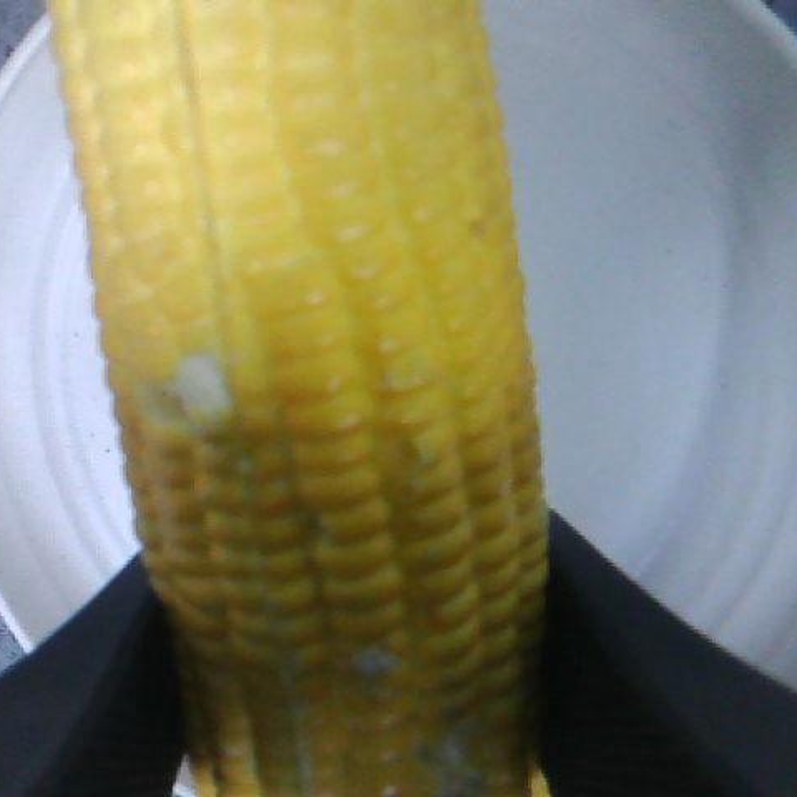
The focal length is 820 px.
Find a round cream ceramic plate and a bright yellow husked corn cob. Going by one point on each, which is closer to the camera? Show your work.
Round cream ceramic plate: at (713, 224), depth ≈ 14.9 cm
Bright yellow husked corn cob: at (293, 161), depth ≈ 7.5 cm
Compare the depths: 7.5 < 14.9
Closer to the camera: bright yellow husked corn cob
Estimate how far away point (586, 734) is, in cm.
8.5
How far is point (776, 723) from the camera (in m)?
0.07
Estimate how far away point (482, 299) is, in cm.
8.2
